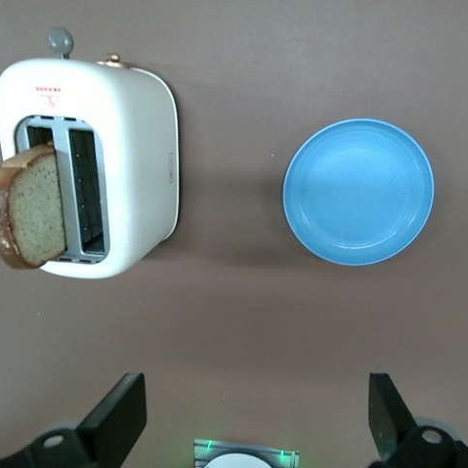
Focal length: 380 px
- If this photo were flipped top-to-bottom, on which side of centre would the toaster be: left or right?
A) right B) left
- B
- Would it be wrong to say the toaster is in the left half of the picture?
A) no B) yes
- A
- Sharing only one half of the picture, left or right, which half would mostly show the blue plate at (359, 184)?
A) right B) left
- A
